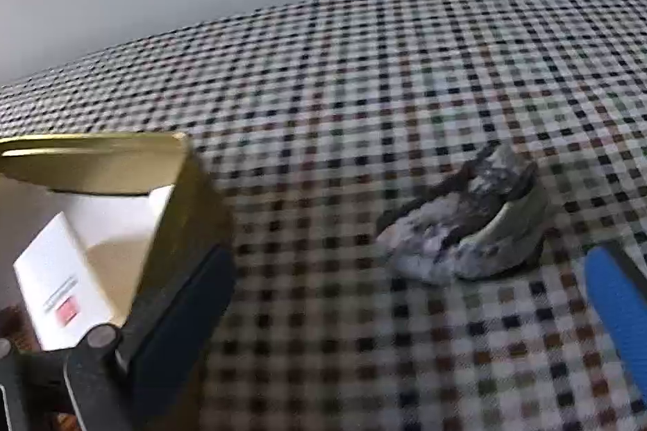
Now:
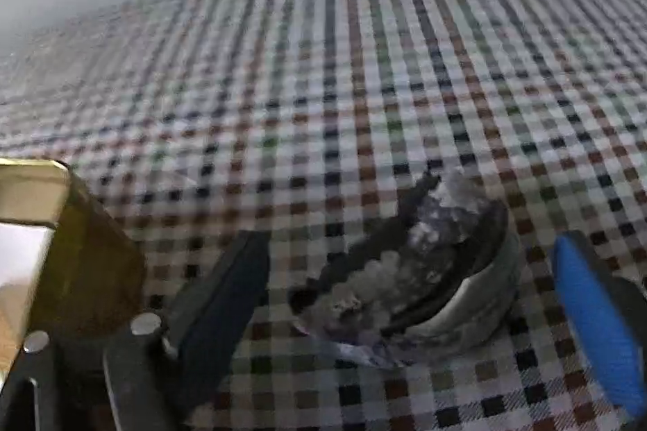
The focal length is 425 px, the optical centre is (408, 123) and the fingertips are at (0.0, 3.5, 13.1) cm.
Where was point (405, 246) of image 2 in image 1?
[465, 190]
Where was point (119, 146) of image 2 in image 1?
[206, 136]
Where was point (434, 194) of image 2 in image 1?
[488, 158]
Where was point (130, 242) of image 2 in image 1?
[224, 206]
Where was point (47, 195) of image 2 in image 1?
[159, 164]
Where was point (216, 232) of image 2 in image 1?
[295, 198]
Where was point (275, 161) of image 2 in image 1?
[342, 145]
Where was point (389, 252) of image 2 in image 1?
[452, 193]
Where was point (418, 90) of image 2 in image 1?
[455, 93]
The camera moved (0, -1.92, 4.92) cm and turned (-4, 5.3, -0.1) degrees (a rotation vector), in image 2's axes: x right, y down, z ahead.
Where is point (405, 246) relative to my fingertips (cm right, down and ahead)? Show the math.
Same point in image 1: (465, 190)
Lens distortion: small
Without the rotation = (465, 190) rotated by (4, -5.3, 0.1) degrees = (425, 160)
Parallax in y = 160 - 246 = -86 px
Pixels from centre = 160 - 123 = 37 px
Depth = (focal length × move down - pixels from centre × move ahead) / parallax = (425 × (-1.92) - 37 × 4.92) / (-86) = (-816 - 182.04) / (-86) = -998.04 / (-86) = 11.6 cm
Right of the camera = (x - centre x) × depth / focal length = (405 - 408) × 11.6 / 425 = -0.1 cm
Down from the camera = (y - centre y) × depth / focal length = (246 - 123) × 11.6 / 425 = 3.4 cm
Offset = (right, down, depth) - fingertips = (-0.1, 3.4, 11.6) - (0.0, 3.5, 13.1) = (-0.1, -0.1, -1.5) cm
Between the fingers? yes
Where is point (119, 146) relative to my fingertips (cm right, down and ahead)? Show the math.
Same point in image 1: (206, 136)
Lens distortion: too large to triangulate
Depth ≈ 17.4 cm
Right of the camera ≈ -14.3 cm
Down from the camera ≈ 1.1 cm
Offset = (right, down, depth) - fingertips = (-14.3, 1.1, 17.4) - (0.0, 3.5, 13.1) = (-14.3, -2.4, 4.3) cm
Between the fingers? no
